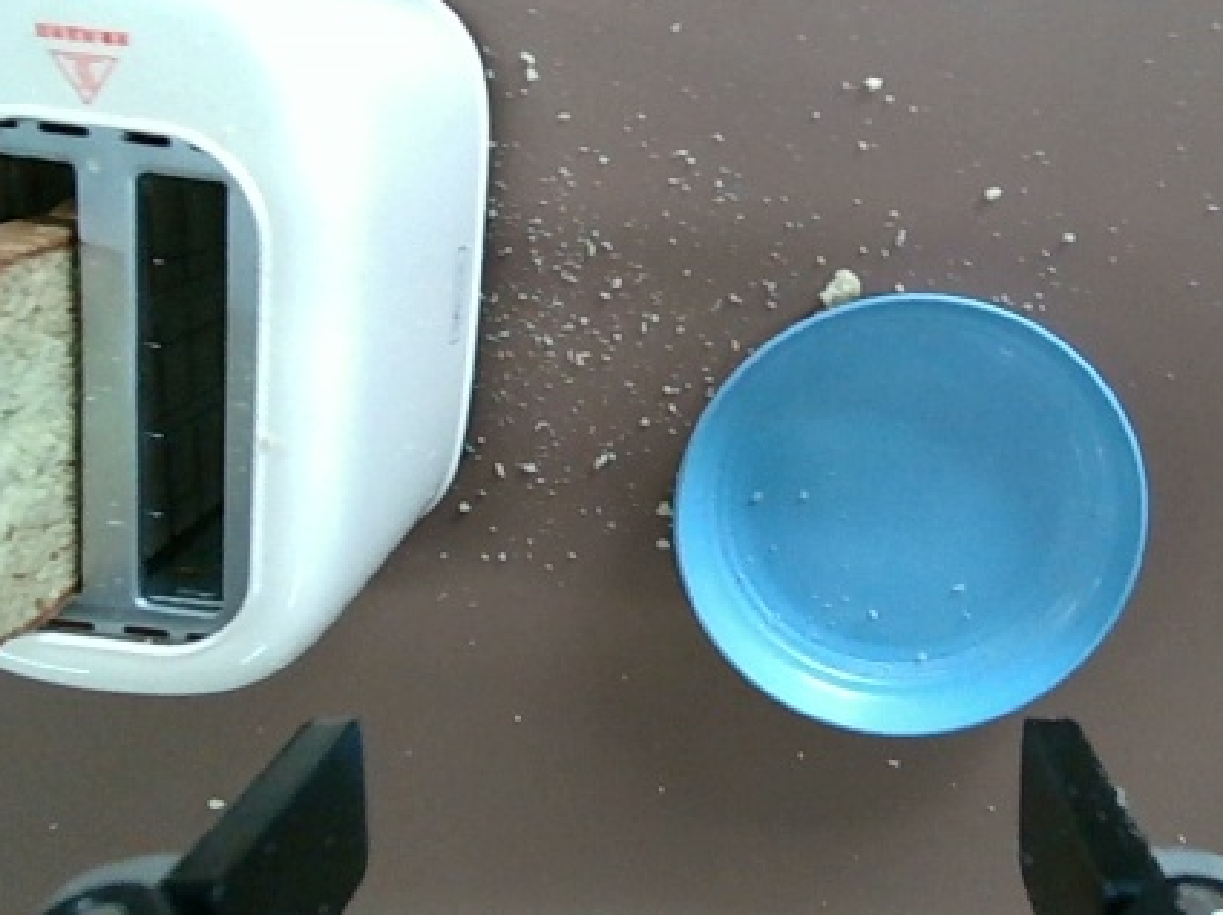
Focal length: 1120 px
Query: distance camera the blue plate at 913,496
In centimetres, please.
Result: Roughly 48.3 cm from the viewpoint.
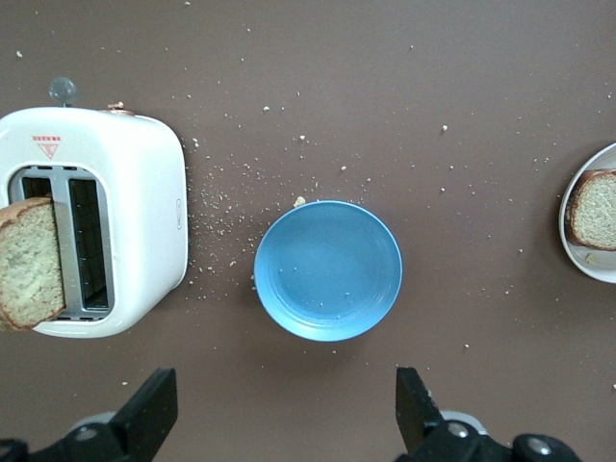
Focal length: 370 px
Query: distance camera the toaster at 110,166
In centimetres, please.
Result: Roughly 32.9 cm from the viewpoint.
